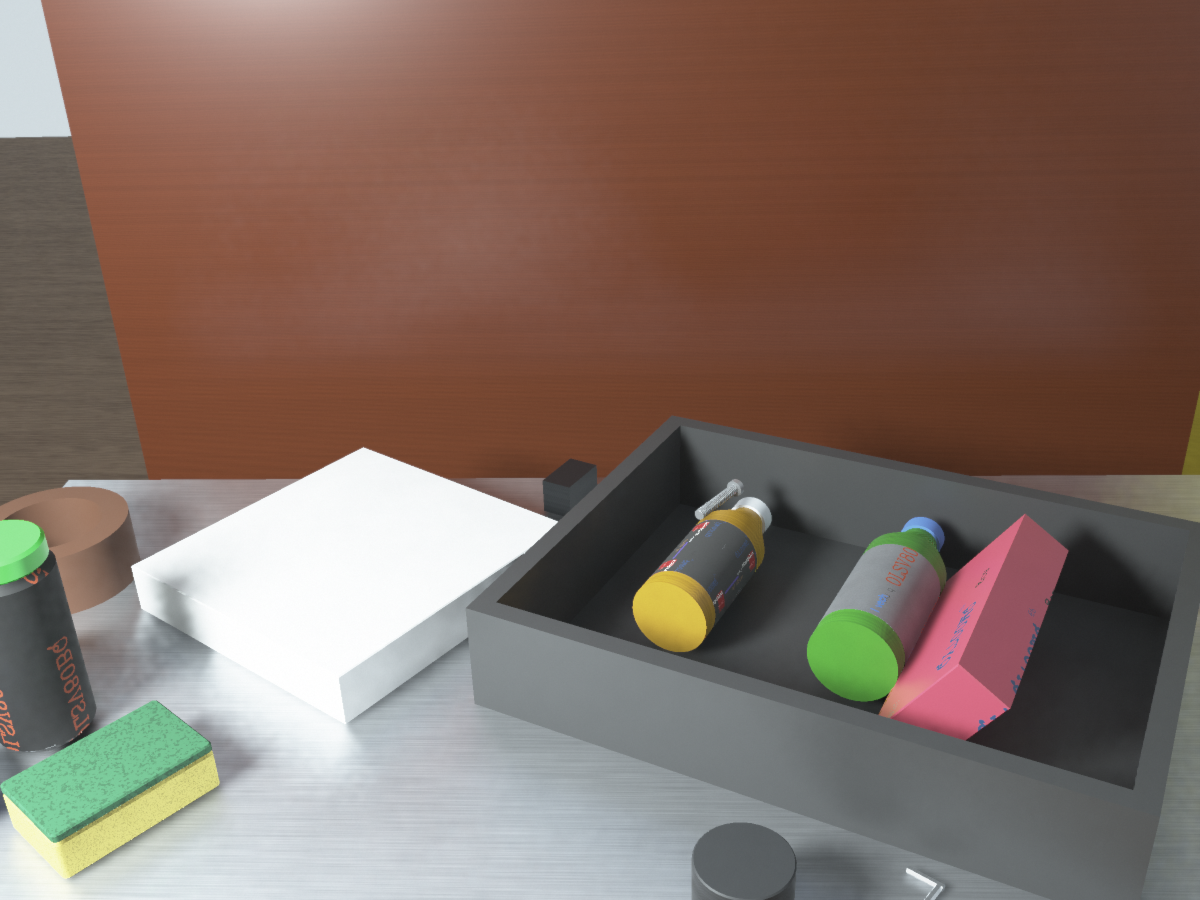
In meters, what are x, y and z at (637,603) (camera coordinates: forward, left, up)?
(0.836, -0.025, -0.104)

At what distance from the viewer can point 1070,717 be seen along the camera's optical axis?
2.520 feet

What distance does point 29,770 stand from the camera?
2.322 feet

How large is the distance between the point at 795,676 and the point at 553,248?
0.51m

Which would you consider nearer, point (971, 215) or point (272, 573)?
point (272, 573)

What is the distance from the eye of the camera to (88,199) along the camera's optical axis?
1.15 metres

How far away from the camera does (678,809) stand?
0.71 m

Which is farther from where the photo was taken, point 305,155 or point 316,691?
point 305,155

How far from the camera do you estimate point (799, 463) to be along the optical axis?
0.94m

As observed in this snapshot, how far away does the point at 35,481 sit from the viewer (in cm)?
246.9

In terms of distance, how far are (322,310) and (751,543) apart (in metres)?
0.53

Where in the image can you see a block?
[568, 486]

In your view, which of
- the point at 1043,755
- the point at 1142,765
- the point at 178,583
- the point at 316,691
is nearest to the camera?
the point at 1142,765

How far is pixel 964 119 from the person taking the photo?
3.552 feet

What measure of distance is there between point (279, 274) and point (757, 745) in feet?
2.31

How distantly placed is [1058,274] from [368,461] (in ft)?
2.13

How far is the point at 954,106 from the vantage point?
1078 millimetres

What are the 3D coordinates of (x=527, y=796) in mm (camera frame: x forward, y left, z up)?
(725, 42, -203)
